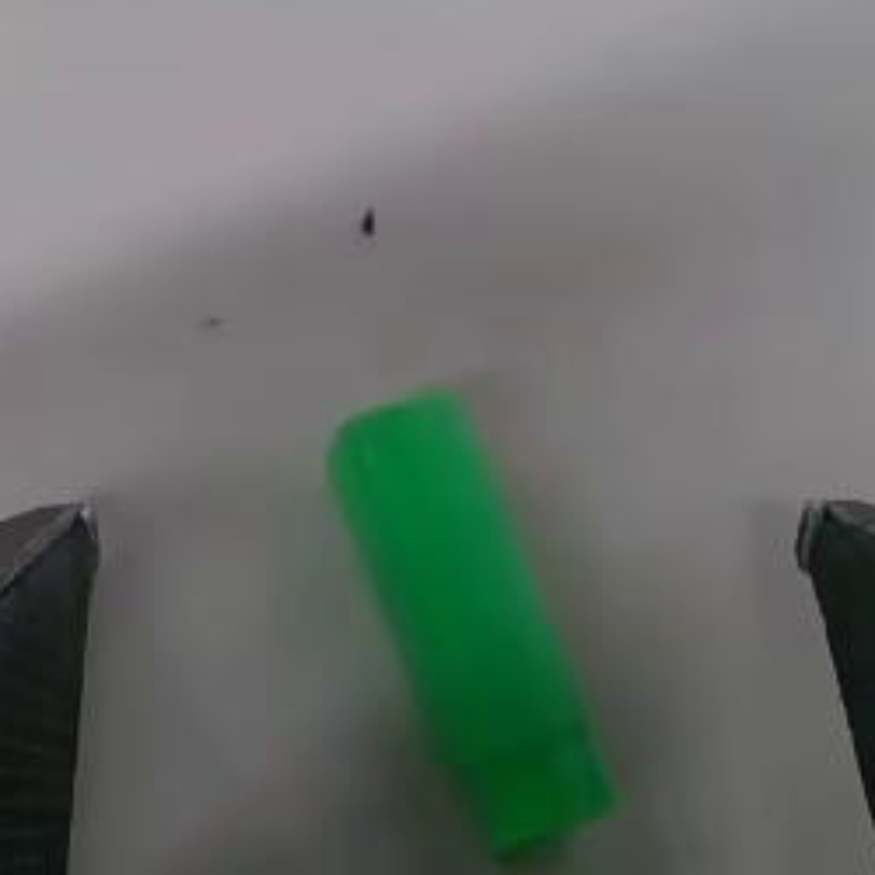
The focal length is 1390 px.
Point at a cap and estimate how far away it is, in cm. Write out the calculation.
Pixel: (470, 617)
Opposite edges: (387, 407), (553, 842)
Apparent span = √((553 − 387)² + (842 − 407)²) = 466 px
Actual span ≈ 3.3 cm
Depth = focal length × actual span ÷ apparent span = 1390 × 3.3 ÷ 466 = 9.8 cm
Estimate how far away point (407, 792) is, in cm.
10.4
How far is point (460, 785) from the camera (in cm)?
9.6
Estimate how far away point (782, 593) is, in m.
0.111
